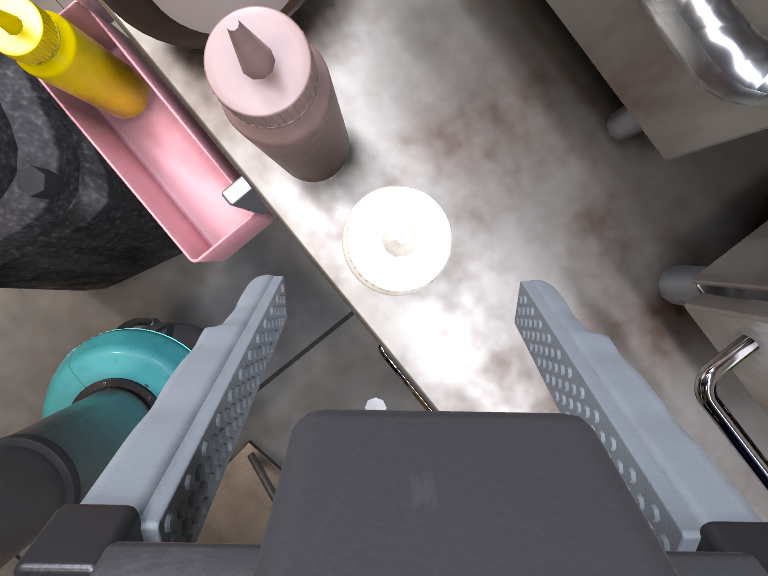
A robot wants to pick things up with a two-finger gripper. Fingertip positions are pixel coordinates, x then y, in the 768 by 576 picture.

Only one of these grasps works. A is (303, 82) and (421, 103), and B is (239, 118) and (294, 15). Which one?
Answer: B

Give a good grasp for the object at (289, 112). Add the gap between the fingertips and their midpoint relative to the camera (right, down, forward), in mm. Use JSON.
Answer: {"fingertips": [[216, 116], [302, 10]], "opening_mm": 58, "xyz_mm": [-54, -96, 205]}

